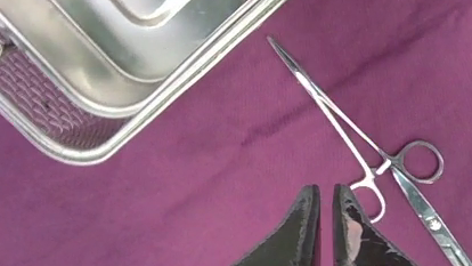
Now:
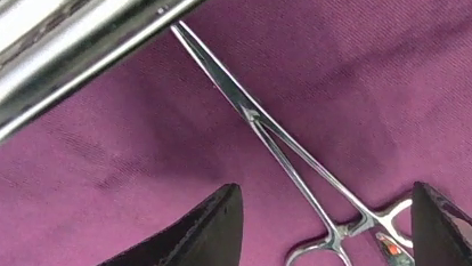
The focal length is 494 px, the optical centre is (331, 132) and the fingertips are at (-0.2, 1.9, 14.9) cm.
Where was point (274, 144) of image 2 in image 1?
[330, 115]
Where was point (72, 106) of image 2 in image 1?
[226, 94]
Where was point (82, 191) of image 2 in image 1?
[233, 148]
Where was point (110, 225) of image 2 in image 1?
[245, 170]
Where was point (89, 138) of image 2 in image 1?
[235, 116]
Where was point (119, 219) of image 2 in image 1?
[249, 166]
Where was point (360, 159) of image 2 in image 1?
[376, 122]
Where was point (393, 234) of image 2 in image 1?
[407, 175]
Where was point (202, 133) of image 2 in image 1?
[292, 108]
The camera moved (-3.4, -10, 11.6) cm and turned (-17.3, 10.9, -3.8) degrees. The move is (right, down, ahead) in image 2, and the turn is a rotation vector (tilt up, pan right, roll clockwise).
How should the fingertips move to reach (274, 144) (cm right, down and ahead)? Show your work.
Same point in image 1: (330, 115)
Lens distortion: small
With the camera's turn undone = (330, 115) rotated by (17.3, -10.9, 3.8) degrees = (238, -46)
Shift in y = -46 - 144 = -190 px
Pixels from centre = -46 - 132 = -178 px
Depth = (focal length * move down - pixels from centre * move ahead) / shift = (494 * (-10) - (-178) * 11.6) / (-190) = (-4940 - (-2064.8)) / (-190) = -2875.2 / (-190) = 15.1 cm
Right of the camera = (x - centre x) * depth / focal length = (274 - 331) * 15.1 / 494 = -1.7 cm
Down from the camera = (y - centre y) * depth / focal length = (144 - 132) * 15.1 / 494 = 0.4 cm
From the fingertips = (right, down, depth) - fingertips = (-1.7, 0.4, 15.1) - (-0.2, 1.9, 14.9) = (-1.5, -1.5, 0.2) cm
If I closed now, would that point be between the fingertips? maybe
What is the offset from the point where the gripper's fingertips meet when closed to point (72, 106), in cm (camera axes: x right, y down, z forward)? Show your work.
Same point in image 1: (226, 94)
Lens distortion: small
With the camera's turn undone = (226, 94) rotated by (17.3, -10.9, 3.8) degrees = (118, -84)
Shift in y = -84 - 106 = -190 px
Pixels from centre = -84 - 132 = -216 px
Depth = (focal length * move down - pixels from centre * move ahead) / shift = (494 * (-10) - (-216) * 11.6) / (-190) = (-4940 - (-2505.6)) / (-190) = -2434.4 / (-190) = 12.8 cm
Right of the camera = (x - centre x) * depth / focal length = (72 - 331) * 12.8 / 494 = -6.7 cm
Down from the camera = (y - centre y) * depth / focal length = (106 - 132) * 12.8 / 494 = -0.7 cm
From the fingertips = (right, down, depth) - fingertips = (-6.7, -0.7, 12.8) - (-0.2, 1.9, 14.9) = (-6.5, -2.6, -2.1) cm
If I closed now, would that point be between the fingertips? no
